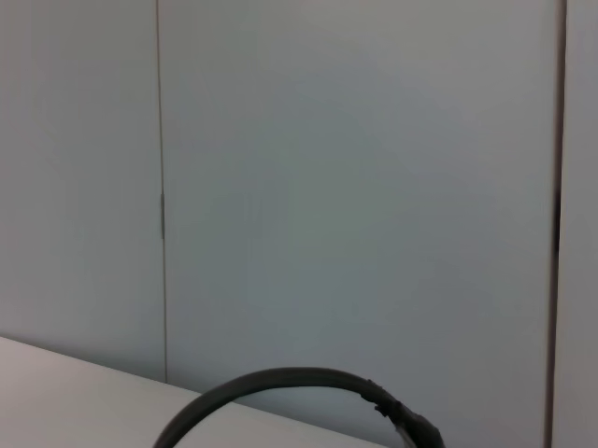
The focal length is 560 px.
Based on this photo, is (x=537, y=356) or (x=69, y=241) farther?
(x=69, y=241)

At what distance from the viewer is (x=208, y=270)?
1.903ft

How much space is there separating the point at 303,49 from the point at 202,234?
21.0 centimetres

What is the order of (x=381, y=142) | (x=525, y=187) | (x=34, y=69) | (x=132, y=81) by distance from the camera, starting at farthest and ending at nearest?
(x=34, y=69) → (x=132, y=81) → (x=381, y=142) → (x=525, y=187)

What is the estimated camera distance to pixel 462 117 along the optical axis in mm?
435

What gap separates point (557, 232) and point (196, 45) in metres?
0.377

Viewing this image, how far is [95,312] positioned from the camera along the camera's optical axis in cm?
67.3

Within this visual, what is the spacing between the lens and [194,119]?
0.575 meters

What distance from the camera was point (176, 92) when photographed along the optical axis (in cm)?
58.5

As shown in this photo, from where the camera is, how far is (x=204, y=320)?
588 millimetres

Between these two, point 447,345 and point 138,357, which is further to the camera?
point 138,357

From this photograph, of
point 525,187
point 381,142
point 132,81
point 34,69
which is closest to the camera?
point 525,187

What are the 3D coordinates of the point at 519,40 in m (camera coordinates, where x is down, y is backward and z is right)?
(-0.133, -0.410, 0.154)

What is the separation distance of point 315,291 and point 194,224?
155 millimetres

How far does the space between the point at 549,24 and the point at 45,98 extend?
564mm

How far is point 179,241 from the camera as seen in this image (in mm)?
598

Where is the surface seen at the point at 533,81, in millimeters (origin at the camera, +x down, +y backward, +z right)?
(-103, -407, 163)

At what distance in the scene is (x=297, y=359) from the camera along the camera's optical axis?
20.87 inches

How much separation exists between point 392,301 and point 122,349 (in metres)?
0.344

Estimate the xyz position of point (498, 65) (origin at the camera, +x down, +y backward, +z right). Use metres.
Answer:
(-0.117, -0.419, 0.142)

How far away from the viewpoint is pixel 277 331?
1.772 feet

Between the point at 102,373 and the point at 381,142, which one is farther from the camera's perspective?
the point at 102,373

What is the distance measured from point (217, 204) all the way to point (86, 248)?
0.206 metres
